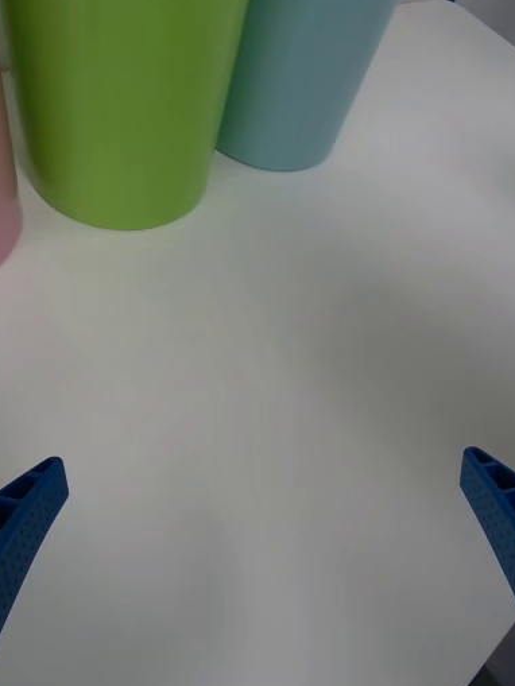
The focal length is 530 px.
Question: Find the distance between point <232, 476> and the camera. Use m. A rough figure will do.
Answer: 0.33 meters

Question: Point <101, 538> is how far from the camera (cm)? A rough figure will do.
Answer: 29 centimeters

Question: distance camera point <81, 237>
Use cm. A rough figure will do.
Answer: 40 centimeters

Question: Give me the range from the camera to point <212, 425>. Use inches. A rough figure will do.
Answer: 13 inches

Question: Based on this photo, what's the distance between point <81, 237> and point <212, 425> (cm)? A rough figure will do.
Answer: 18 centimeters

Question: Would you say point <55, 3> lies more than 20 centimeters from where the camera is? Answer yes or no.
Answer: yes

